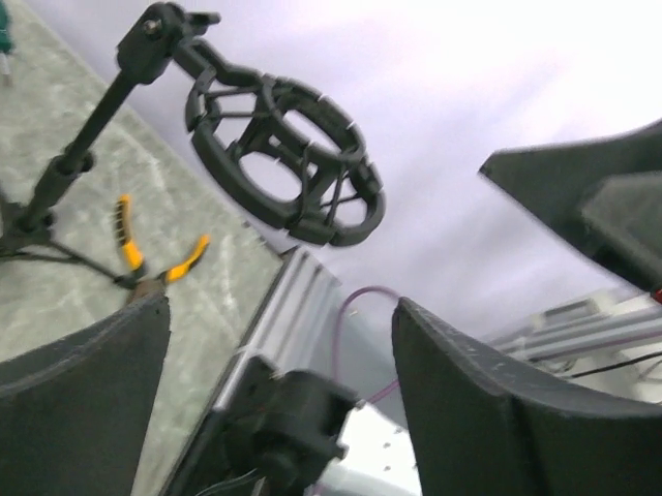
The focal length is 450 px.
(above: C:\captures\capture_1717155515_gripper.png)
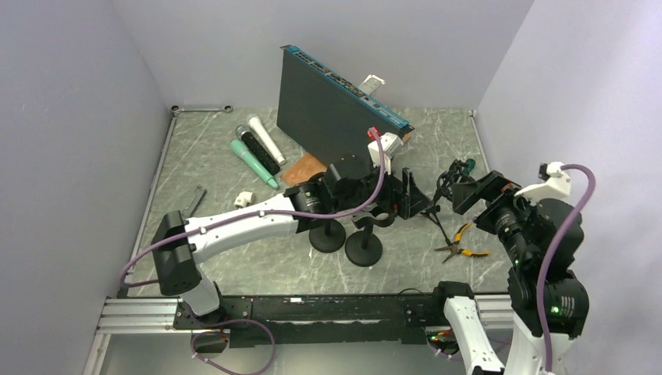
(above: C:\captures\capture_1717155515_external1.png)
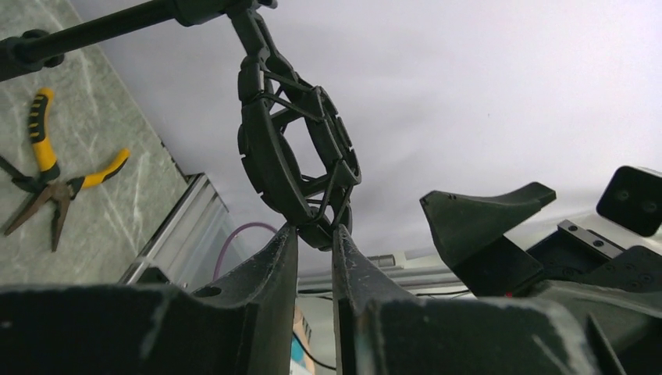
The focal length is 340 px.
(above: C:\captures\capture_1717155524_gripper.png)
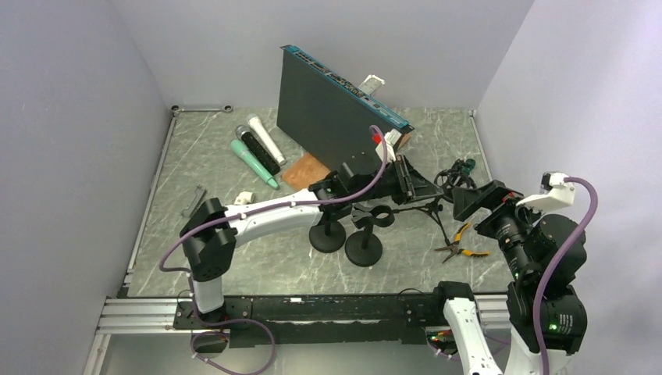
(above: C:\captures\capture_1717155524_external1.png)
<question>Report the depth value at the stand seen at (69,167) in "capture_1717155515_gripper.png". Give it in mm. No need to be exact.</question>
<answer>269 mm</answer>
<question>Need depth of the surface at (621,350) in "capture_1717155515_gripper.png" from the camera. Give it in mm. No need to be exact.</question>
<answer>576 mm</answer>
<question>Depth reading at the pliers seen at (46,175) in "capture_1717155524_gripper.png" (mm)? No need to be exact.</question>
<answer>326 mm</answer>
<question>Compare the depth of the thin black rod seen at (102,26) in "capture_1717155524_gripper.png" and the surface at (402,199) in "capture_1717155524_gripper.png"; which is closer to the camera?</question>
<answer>the thin black rod seen at (102,26) in "capture_1717155524_gripper.png"</answer>
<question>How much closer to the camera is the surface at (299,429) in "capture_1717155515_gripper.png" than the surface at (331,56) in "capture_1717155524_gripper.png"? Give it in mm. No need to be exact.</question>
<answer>89 mm</answer>
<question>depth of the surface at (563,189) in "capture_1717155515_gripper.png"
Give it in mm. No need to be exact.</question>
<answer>220 mm</answer>
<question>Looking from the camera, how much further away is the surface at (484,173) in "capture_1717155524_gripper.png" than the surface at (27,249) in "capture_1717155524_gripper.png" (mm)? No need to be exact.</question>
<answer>240 mm</answer>
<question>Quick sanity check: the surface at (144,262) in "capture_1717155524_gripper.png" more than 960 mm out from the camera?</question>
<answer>no</answer>
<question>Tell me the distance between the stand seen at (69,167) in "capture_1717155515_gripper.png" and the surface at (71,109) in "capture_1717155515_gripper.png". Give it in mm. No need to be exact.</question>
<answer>255 mm</answer>
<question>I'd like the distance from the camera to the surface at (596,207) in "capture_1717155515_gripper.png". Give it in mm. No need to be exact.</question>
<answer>128 mm</answer>
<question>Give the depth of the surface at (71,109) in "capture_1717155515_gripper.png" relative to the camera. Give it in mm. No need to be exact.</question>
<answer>470 mm</answer>
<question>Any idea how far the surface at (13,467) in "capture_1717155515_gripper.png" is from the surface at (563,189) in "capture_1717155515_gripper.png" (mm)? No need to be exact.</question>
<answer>231 mm</answer>
